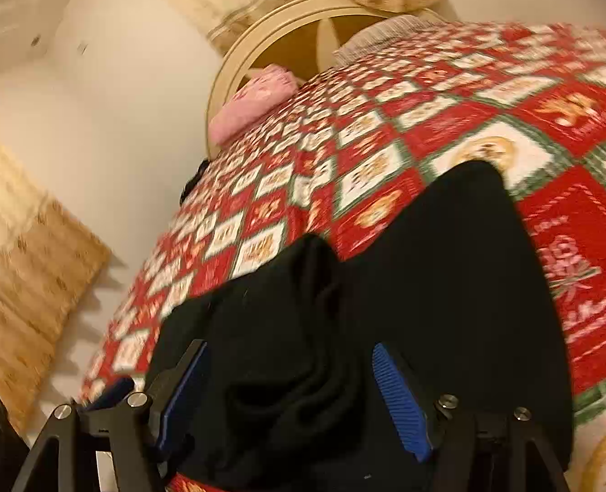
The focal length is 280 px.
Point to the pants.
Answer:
(424, 296)

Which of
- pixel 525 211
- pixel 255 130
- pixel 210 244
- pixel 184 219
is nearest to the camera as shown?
pixel 525 211

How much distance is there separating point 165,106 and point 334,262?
2.220 m

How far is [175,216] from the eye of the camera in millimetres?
1042

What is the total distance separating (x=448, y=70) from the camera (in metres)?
0.395

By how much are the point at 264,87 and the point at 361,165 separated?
1346 millimetres

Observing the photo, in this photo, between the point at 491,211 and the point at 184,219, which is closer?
the point at 491,211

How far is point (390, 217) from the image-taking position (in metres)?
0.190

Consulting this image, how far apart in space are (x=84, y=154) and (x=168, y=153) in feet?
2.341

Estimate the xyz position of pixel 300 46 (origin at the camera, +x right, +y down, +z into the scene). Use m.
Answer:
(0.002, -1.269, 1.434)

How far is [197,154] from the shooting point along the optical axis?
2023 mm

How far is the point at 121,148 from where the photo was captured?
73.05 inches

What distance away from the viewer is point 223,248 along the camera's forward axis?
0.429 metres

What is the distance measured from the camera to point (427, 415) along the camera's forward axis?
0.193 ft

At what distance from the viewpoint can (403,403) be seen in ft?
0.236

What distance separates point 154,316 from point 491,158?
20.74 inches

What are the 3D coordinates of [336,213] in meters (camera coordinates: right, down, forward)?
(0.032, -0.031, 0.265)

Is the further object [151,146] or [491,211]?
[151,146]
